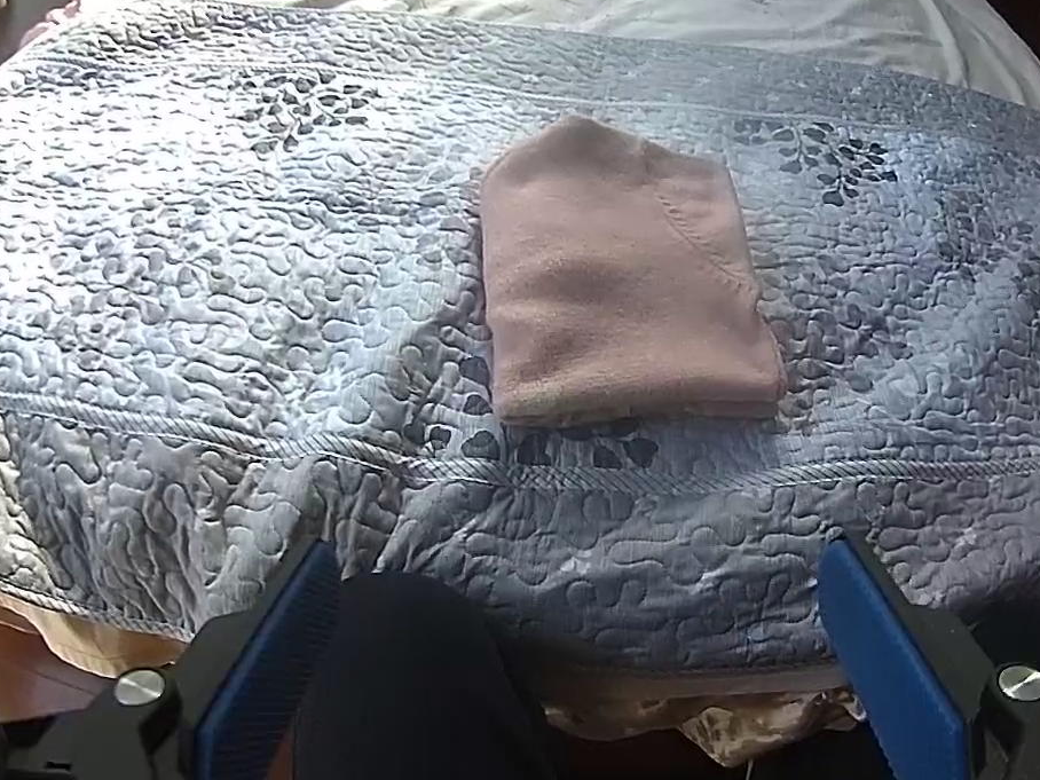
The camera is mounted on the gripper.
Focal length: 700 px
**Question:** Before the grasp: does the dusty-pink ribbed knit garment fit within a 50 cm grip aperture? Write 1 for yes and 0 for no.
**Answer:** 1

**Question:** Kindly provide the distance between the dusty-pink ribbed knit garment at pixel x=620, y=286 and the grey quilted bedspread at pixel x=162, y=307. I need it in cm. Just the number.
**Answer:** 37.5

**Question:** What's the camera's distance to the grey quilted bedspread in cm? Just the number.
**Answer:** 50.4

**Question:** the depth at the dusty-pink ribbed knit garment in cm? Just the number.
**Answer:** 53.5

